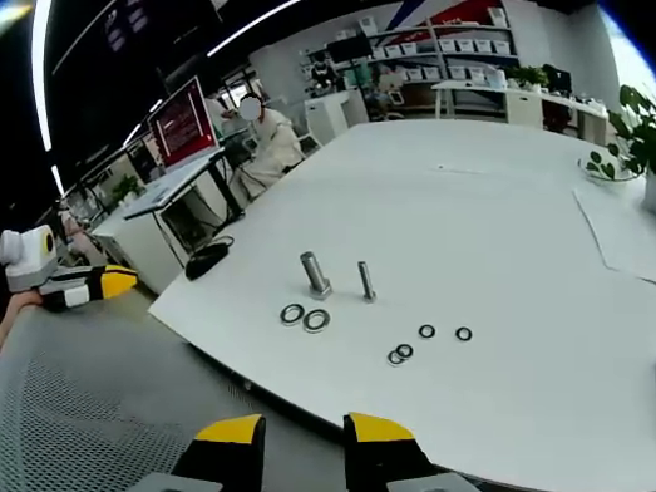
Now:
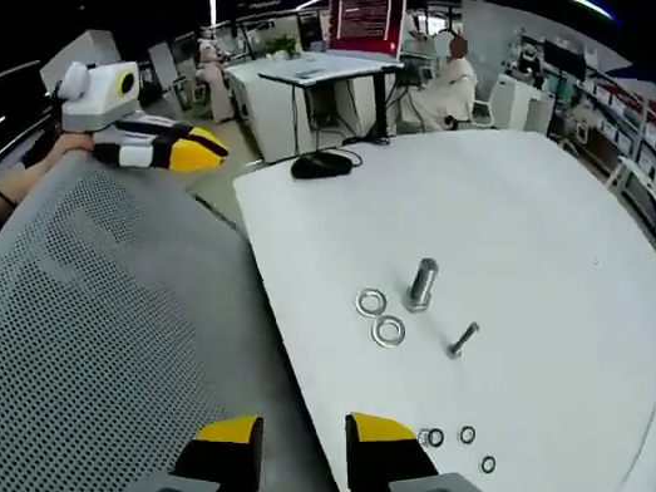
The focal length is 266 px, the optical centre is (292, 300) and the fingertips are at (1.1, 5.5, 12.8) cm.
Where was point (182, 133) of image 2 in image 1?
[101, 271]
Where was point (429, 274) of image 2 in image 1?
[311, 261]
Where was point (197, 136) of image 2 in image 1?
[112, 269]
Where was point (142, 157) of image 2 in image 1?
[82, 295]
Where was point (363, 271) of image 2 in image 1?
[272, 300]
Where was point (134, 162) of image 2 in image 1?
[77, 301]
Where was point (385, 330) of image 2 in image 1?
[312, 322]
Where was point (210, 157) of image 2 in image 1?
[129, 279]
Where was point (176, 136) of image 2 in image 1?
[98, 273]
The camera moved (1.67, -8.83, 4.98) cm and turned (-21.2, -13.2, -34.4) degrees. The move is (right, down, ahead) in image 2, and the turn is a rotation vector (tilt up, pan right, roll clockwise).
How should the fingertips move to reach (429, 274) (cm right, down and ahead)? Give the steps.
Same point in image 1: (311, 261)
Lens distortion: large, but it has little effect on this depth
With the camera's turn undone = (311, 261) rotated by (21.2, 13.2, 34.4) degrees = (433, 192)
Parallax in y = 192 − 274 = -82 px
Pixels from centre = 192 − 300 = -108 px
Depth = (focal length × move down − pixels from centre × move ahead) / parallax = (266 × (-8.83) − (-108) × 4.98) / (-82) = (-2348.78 − (-537.84)) / (-82) = -1810.94 / (-82) = 22.1 cm
Right of the camera ≈ 12.7 cm
Down from the camera ≈ -2.5 cm
Offset = (right, down, depth) − fingertips = (12.7, -2.5, 22.1) − (1.1, 5.5, 12.8) = (11.6, -8.0, 9.3) cm
Between the fingers? no
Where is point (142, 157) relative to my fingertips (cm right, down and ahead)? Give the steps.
Same point in image 1: (82, 295)
Lens distortion: too large to triangulate
Depth ≈ 18.9 cm
Right of the camera ≈ -13.8 cm
Down from the camera ≈ -13.2 cm
Offset = (right, down, depth) − fingertips = (-13.8, -13.2, 18.9) − (1.1, 5.5, 12.8) = (-14.9, -18.7, 6.1) cm
Between the fingers? no
